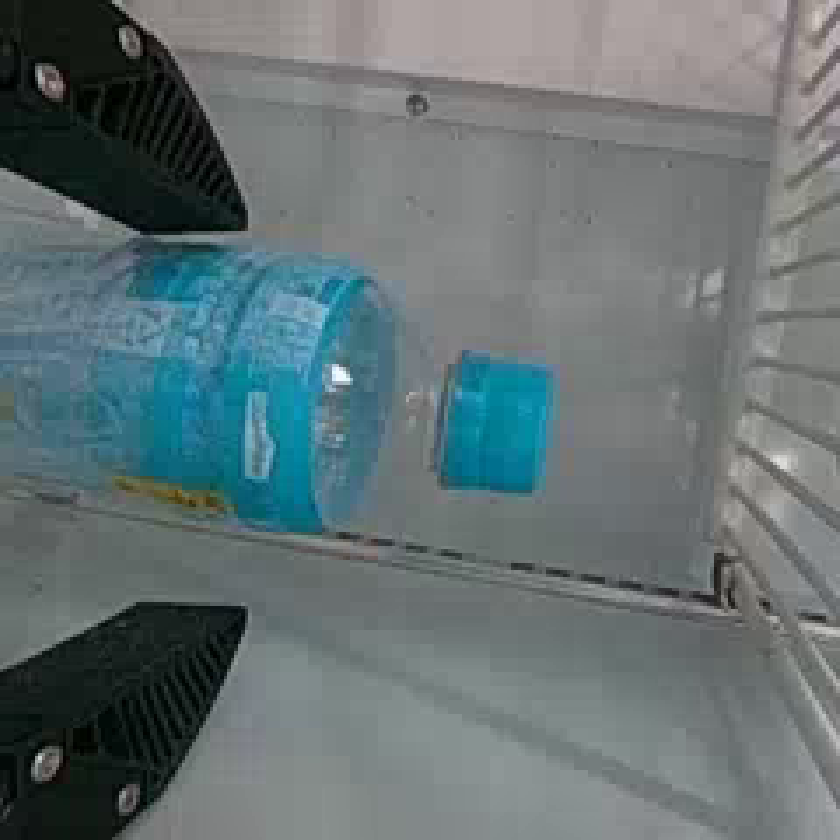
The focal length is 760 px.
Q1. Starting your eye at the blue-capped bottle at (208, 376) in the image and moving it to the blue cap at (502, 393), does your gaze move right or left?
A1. right

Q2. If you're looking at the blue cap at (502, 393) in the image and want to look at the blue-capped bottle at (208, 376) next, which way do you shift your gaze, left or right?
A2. left

